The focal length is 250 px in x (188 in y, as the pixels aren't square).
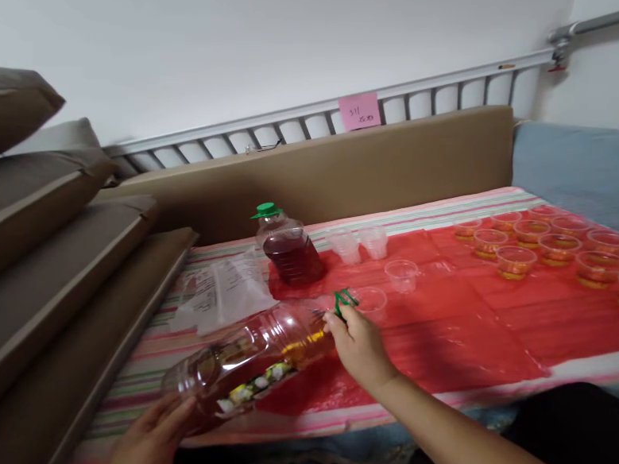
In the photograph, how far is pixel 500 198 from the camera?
2.600 feet

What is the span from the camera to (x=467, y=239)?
63.9 centimetres

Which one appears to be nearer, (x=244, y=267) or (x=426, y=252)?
(x=426, y=252)

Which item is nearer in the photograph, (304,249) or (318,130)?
(304,249)

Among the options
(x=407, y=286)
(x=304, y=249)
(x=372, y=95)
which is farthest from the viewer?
(x=372, y=95)

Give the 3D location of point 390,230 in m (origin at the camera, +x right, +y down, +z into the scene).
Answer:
(0.259, -0.007, 0.769)

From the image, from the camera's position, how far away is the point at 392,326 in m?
0.483

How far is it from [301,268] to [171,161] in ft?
2.724

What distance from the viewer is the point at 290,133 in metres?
0.939

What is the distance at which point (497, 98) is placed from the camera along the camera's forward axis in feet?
2.661

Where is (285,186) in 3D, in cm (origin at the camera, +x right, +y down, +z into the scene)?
(-8.5, -21.8, 90.4)

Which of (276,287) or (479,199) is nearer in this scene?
(276,287)

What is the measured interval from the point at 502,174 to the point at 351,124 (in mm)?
619

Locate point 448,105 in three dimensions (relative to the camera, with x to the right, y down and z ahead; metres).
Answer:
(0.529, -0.638, 0.842)

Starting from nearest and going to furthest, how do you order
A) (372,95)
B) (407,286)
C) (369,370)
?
(369,370)
(407,286)
(372,95)

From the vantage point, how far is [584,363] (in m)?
0.336

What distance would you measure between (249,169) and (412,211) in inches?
23.23

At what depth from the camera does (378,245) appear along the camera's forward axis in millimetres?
641

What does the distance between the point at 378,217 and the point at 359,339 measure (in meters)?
0.617

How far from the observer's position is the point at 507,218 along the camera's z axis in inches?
23.46

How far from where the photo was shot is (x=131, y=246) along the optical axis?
2.365ft

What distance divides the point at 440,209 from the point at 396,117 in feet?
1.632

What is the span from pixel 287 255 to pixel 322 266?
11.9 centimetres
